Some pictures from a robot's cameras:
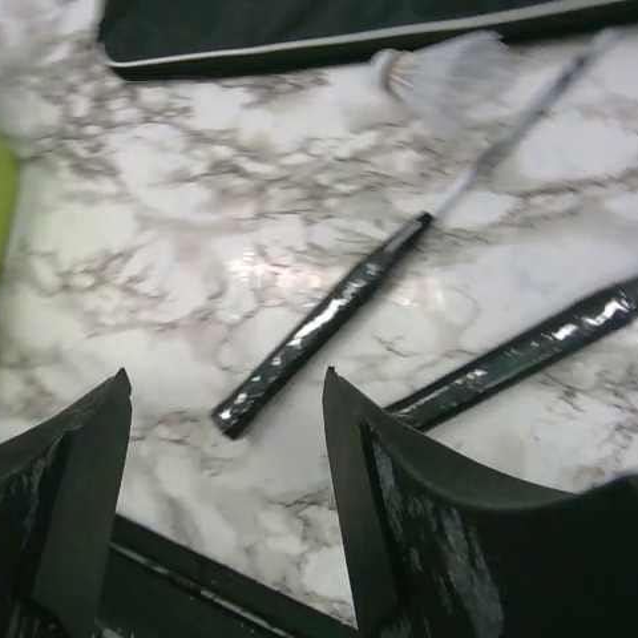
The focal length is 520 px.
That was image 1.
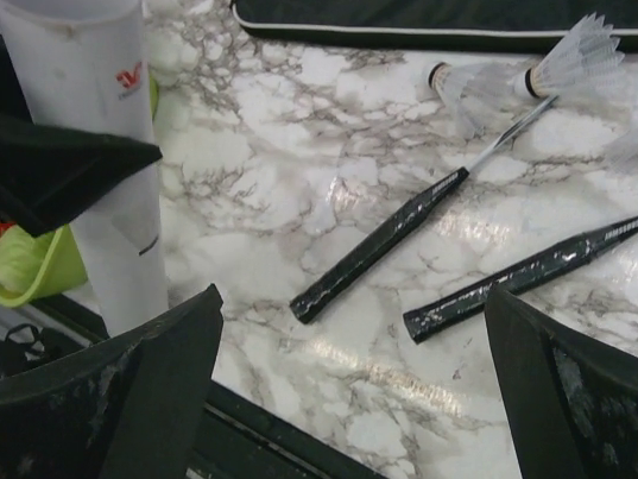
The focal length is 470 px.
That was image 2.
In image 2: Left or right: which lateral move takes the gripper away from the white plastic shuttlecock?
Left
